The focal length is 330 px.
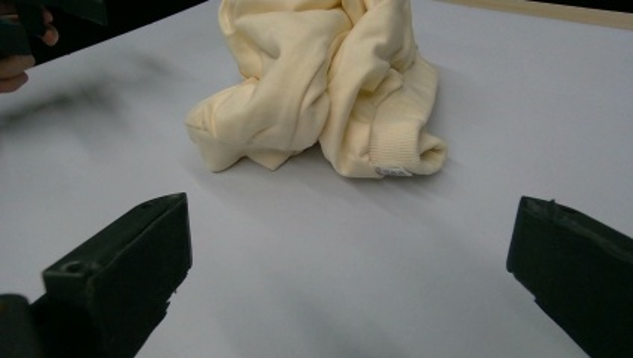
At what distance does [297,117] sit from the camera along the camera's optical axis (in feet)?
0.601

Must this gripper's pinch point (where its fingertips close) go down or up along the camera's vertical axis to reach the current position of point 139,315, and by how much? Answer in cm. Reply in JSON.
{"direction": "down", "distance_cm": 1.8}

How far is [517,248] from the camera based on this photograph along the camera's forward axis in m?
0.084

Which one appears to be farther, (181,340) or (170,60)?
(170,60)

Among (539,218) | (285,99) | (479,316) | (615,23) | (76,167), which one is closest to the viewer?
(539,218)

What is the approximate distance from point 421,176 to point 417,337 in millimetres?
100

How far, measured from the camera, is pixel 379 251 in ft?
0.576

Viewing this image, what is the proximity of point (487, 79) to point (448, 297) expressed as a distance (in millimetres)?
200

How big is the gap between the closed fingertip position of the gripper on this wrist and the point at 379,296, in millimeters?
71

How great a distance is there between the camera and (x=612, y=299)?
6.4 centimetres

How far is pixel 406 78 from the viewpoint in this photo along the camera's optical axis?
23.6 centimetres

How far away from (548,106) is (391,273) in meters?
0.182

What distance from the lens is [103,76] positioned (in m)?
0.397

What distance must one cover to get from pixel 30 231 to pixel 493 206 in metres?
0.307

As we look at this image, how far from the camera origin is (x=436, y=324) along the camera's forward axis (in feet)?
0.478

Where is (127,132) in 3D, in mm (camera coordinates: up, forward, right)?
(45, 300, -175)

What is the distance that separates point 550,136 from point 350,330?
18.4cm

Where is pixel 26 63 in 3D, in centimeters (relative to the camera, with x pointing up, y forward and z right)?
(11.3, 31.1, -27.9)

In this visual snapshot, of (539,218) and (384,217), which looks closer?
(539,218)

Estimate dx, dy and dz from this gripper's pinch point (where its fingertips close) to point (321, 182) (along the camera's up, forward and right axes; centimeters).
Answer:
(0.7, 10.5, -0.5)

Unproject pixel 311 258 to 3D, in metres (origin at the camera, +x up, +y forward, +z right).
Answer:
(-0.043, 0.179, -0.002)

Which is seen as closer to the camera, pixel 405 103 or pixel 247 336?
pixel 247 336

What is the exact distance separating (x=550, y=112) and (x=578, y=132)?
0.081ft

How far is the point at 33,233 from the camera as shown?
226mm

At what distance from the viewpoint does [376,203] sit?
19.8 centimetres

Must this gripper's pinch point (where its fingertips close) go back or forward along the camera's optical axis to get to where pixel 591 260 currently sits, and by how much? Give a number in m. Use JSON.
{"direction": "back", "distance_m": 0.045}

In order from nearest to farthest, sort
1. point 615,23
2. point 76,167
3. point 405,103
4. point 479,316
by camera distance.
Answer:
point 479,316 → point 405,103 → point 76,167 → point 615,23
